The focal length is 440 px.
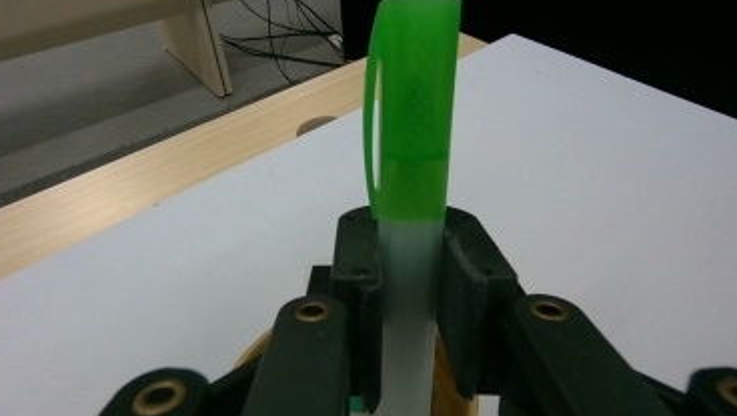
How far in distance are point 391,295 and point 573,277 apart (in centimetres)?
19.5

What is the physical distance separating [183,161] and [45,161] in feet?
4.457

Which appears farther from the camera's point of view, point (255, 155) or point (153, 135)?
point (153, 135)

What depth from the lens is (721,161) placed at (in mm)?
325

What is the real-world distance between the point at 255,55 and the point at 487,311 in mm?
2015

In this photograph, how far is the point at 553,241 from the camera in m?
0.269

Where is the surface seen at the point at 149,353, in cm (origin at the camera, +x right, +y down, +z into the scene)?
(-11.0, 7.3, 21.6)

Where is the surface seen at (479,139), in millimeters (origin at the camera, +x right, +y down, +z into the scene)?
(88, -55, 345)

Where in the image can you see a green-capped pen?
(415, 163)

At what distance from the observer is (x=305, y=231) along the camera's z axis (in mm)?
275

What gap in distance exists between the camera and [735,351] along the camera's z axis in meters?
0.217

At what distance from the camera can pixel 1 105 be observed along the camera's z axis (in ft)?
5.285

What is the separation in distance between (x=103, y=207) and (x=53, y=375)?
144 mm

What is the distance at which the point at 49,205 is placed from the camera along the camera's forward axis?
32.1 centimetres

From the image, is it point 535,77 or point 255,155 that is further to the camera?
point 535,77

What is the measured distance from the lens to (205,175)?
1.123 feet

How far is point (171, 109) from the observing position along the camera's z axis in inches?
63.19

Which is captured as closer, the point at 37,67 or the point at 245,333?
the point at 245,333
